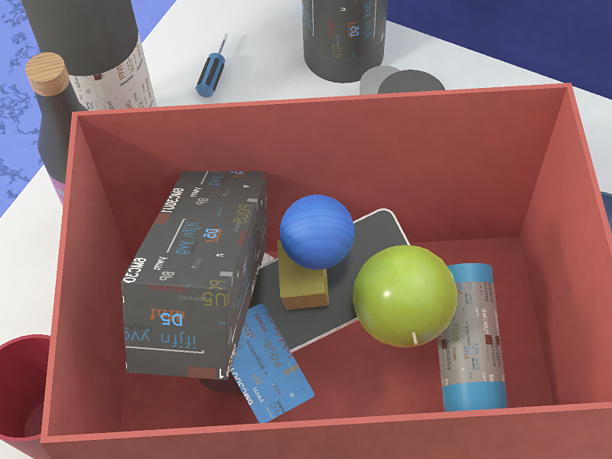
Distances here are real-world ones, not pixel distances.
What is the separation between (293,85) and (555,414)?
0.531 metres

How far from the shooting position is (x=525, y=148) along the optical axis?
78.4 centimetres

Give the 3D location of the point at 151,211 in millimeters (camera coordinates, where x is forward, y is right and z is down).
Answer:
(832, -136, -16)

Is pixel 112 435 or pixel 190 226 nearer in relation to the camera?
pixel 112 435

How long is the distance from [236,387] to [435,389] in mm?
173

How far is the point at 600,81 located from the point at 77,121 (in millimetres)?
651

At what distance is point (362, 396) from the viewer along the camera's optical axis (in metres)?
0.821

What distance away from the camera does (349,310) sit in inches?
30.20

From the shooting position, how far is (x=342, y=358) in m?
0.841

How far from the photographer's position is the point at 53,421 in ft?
1.961

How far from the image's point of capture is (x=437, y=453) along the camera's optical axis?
638 mm

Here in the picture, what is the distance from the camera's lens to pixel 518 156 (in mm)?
792

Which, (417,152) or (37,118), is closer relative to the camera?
(417,152)

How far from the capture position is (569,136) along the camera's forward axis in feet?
2.364

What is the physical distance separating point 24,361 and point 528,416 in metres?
0.415

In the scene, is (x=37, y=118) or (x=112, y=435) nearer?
(x=112, y=435)

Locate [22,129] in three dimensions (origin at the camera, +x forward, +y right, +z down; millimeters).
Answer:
(2184, -654, -230)

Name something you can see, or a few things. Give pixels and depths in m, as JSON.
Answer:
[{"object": "card", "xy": [267, 369], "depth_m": 0.745}, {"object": "bottle", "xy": [472, 344], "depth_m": 0.743}]
